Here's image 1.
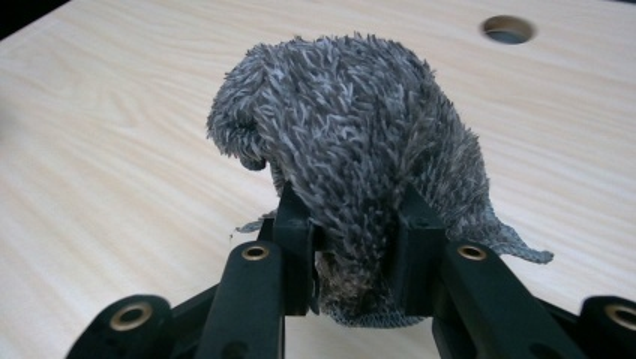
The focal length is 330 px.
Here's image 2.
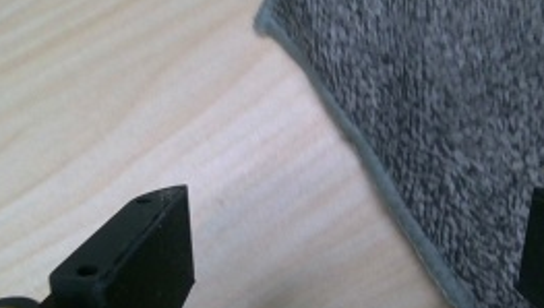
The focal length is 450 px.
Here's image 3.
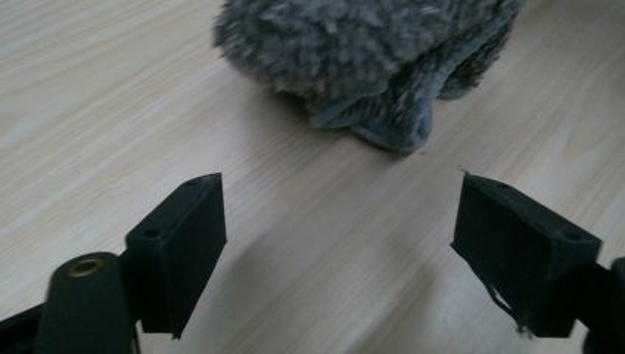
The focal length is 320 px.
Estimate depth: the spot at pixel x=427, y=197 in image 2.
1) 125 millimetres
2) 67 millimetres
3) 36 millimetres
1
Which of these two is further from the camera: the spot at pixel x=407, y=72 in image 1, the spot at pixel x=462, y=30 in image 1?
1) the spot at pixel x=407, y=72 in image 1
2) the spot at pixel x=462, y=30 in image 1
2
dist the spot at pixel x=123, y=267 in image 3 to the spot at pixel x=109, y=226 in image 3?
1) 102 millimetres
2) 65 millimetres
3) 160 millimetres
2
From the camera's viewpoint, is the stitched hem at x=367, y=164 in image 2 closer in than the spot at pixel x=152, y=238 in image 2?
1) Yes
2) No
2
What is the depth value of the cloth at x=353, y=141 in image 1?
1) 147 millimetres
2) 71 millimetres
2
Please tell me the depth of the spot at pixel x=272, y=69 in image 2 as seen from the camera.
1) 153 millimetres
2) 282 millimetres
1
